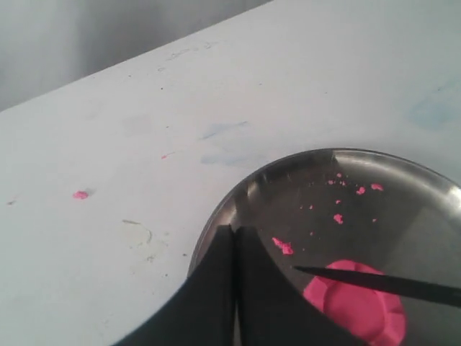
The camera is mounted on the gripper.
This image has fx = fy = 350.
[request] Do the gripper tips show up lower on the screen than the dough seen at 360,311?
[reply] No.
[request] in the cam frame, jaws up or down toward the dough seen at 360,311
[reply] Down.
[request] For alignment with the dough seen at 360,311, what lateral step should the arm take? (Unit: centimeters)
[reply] 8.2 cm right.
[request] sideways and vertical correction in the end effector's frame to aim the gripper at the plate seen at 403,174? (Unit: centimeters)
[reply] 15.3 cm right and 5.4 cm down.
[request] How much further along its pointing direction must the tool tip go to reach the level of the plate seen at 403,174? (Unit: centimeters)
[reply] 19.2 cm.
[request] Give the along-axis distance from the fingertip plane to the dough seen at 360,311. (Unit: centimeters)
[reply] 7.9 cm.
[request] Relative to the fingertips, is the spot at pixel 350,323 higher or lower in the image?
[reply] Lower.
